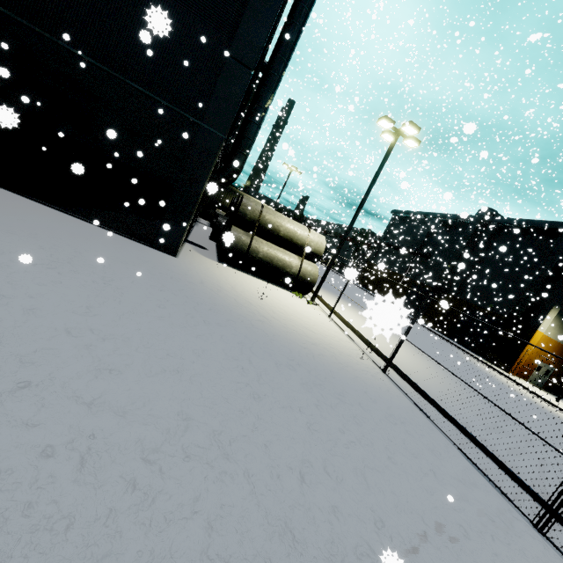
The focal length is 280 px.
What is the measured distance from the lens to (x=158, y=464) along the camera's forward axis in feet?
10.0

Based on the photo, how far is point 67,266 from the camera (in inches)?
251

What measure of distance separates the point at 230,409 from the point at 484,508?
16.2ft

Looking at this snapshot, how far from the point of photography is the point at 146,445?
317 centimetres

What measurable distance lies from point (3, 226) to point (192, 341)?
18.4 ft

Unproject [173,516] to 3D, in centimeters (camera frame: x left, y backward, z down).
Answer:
(101, -263, 220)

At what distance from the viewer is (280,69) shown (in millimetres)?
14383

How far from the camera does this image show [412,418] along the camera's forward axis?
7309 mm

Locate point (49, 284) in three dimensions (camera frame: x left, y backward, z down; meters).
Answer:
(4.41, -5.35, 0.06)

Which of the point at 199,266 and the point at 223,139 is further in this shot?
the point at 199,266

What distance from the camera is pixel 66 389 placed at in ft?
11.1

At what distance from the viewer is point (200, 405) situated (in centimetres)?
416

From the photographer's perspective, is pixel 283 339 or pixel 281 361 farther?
pixel 283 339

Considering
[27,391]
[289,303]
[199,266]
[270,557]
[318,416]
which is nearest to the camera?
[270,557]

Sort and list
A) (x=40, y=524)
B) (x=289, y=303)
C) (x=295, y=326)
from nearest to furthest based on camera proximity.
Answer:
1. (x=40, y=524)
2. (x=295, y=326)
3. (x=289, y=303)

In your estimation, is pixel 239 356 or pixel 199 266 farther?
pixel 199 266

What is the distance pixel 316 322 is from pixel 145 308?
7.55 m

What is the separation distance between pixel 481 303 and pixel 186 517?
38.8m

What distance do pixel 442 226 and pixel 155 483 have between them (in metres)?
48.3

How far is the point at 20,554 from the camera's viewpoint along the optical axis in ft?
6.48

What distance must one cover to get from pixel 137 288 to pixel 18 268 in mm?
2238

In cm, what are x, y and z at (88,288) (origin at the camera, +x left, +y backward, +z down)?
(403, -588, 16)

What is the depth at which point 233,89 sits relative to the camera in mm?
10336
